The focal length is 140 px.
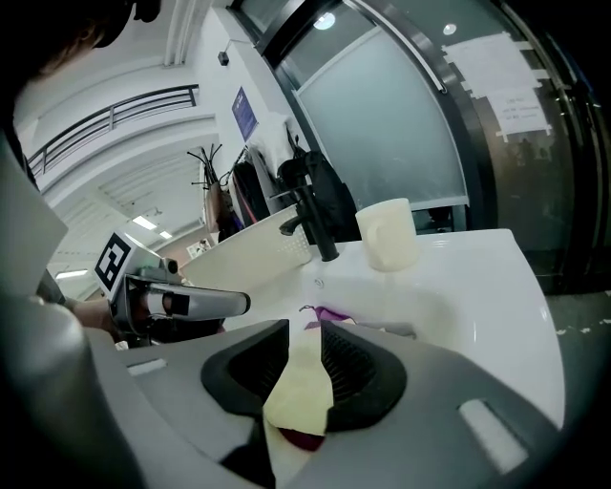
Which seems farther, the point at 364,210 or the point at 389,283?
the point at 364,210

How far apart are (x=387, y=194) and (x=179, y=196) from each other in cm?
424.8

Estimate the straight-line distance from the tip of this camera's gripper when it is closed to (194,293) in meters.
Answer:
0.104

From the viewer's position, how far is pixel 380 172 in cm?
87.1

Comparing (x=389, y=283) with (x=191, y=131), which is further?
(x=191, y=131)

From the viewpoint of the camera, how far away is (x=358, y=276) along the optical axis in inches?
9.50

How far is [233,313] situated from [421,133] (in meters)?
1.133

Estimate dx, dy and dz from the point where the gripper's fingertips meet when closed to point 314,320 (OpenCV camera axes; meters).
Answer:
(0.031, 0.129, 0.234)

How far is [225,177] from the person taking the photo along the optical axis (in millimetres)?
1135

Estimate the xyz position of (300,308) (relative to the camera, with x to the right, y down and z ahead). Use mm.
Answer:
(-14, 174, 403)

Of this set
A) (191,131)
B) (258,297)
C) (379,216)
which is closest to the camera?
(379,216)

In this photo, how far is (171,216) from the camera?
326.3 centimetres

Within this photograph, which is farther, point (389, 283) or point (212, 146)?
point (212, 146)

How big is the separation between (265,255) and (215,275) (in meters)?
0.140

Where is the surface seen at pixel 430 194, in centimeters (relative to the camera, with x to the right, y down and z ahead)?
(78.1, -33.6, 70.8)

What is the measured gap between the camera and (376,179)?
91.2 centimetres

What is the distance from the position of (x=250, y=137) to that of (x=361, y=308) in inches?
57.76

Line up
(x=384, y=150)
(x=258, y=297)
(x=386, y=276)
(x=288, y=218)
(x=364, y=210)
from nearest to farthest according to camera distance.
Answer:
(x=386, y=276) → (x=364, y=210) → (x=288, y=218) → (x=258, y=297) → (x=384, y=150)

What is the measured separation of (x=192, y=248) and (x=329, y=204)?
6.194 metres

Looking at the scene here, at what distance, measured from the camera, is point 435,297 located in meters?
0.133

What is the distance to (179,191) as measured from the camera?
2.635 m

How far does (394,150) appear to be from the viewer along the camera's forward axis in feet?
2.394

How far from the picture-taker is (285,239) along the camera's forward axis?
34.1cm

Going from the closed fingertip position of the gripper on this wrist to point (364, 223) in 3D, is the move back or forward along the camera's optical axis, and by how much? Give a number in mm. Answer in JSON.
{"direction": "forward", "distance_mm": 97}

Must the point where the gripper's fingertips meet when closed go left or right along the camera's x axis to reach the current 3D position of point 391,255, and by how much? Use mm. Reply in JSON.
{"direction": "right", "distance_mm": 131}

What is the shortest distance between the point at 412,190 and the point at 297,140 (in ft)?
2.545

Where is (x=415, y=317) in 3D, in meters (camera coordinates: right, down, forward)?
(0.158, 0.099, 0.165)
